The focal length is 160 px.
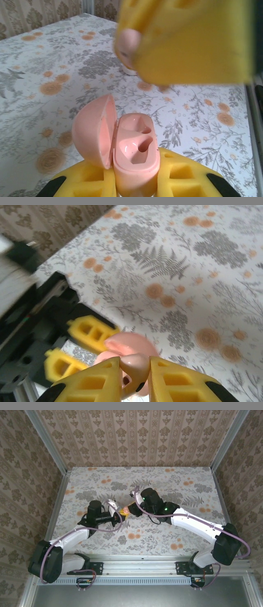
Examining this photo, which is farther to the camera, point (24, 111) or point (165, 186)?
point (24, 111)

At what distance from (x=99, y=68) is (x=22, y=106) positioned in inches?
8.02

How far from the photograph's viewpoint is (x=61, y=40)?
523 millimetres

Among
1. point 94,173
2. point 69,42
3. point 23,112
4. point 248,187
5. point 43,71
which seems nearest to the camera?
point 94,173

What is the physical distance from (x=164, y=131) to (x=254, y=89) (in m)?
0.35

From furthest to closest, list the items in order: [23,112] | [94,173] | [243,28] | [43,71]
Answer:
[43,71] → [23,112] → [94,173] → [243,28]

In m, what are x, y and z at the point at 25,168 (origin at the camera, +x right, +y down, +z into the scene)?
(-0.156, 0.101, 0.230)

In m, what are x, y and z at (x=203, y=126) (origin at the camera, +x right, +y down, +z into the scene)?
(0.149, 0.058, 0.338)

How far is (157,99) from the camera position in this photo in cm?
38.0

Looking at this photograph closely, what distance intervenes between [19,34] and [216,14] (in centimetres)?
66.1

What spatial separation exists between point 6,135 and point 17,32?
16.49 inches

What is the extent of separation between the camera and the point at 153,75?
6.0 cm

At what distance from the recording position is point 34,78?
1.223 feet

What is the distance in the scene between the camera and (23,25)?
1.744ft

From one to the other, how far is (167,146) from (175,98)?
5.50 inches

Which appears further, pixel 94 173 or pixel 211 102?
pixel 211 102

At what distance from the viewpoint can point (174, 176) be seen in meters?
0.07

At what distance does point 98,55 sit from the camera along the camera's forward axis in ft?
1.60

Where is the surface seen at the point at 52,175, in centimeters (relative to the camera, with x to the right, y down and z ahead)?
(-11.7, 11.1, 22.8)

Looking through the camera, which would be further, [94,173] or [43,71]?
[43,71]

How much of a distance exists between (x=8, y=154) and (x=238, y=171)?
1.231 ft

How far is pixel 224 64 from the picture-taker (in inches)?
1.99

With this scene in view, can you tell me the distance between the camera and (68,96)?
0.35m
